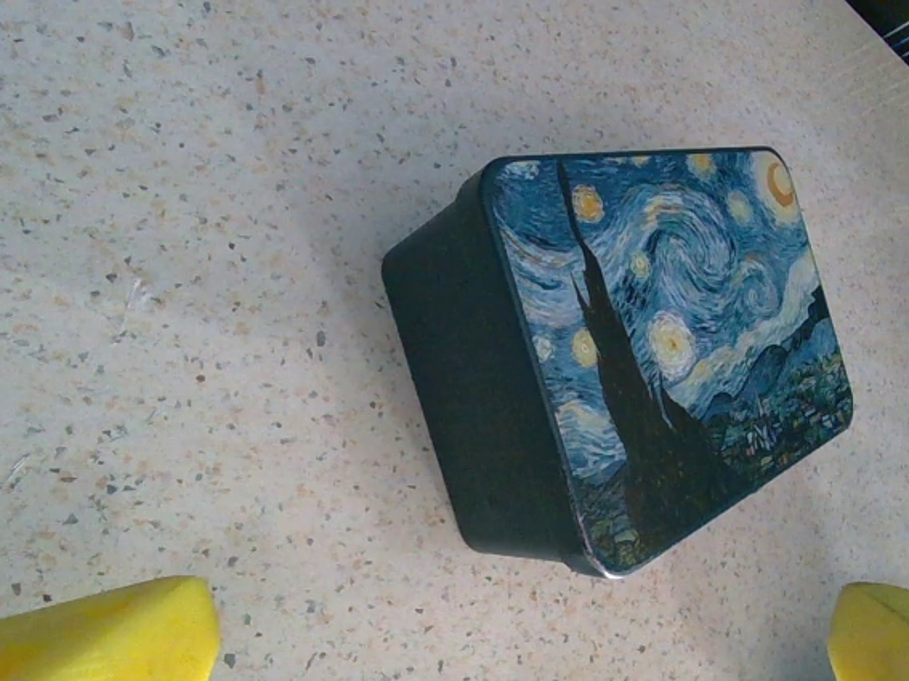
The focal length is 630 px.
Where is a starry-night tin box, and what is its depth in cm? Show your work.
Pixel: (621, 348)
Edge pixels: (564, 156), (681, 537)
Apparent span = √((681 − 564)² + (537 − 156)²) = 399 px
Physical span ≈ 12.6 cm
Distance = focal length × physical span ÷ apparent span = 630 × 12.6 ÷ 399 = 19.9 cm
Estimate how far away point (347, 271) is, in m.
0.228
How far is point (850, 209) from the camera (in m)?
0.476
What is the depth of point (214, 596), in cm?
18.7
